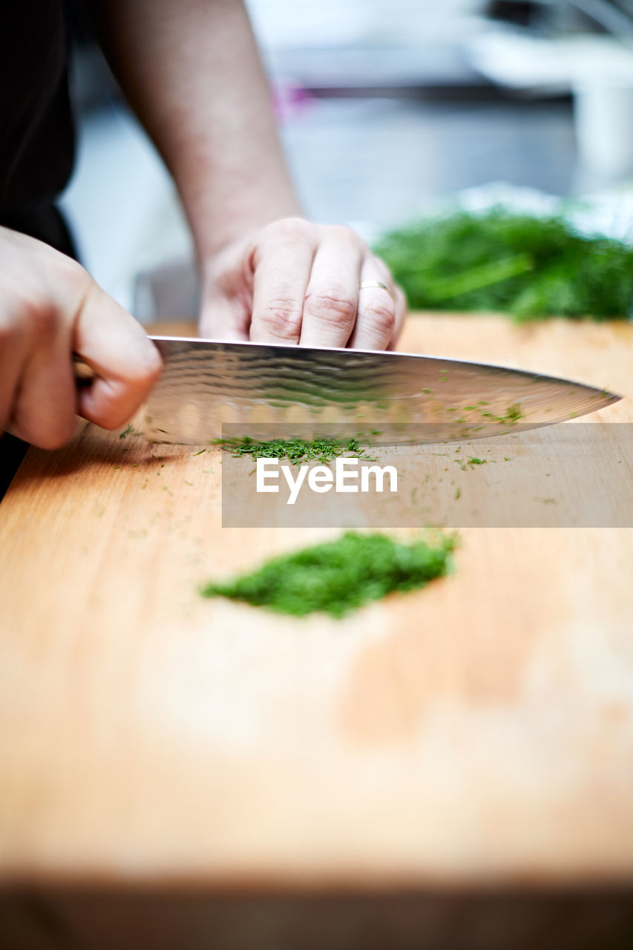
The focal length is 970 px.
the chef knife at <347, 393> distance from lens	0.410 m
